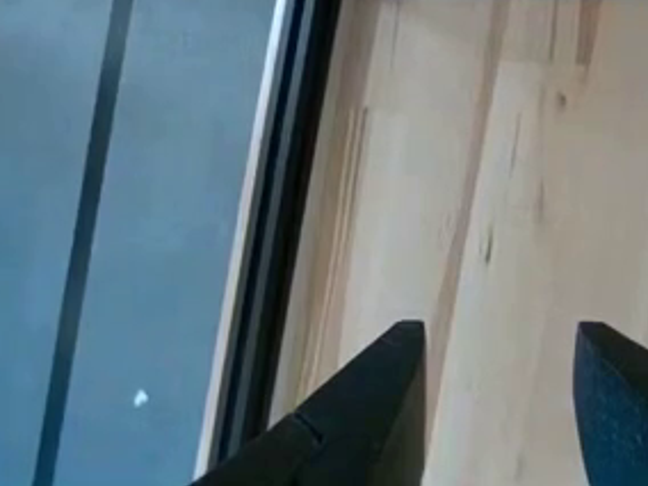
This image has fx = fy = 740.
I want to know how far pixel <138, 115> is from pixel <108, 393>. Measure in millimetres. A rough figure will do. 659
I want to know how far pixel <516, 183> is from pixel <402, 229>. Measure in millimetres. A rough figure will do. 63
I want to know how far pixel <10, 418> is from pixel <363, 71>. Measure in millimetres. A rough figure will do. 1951
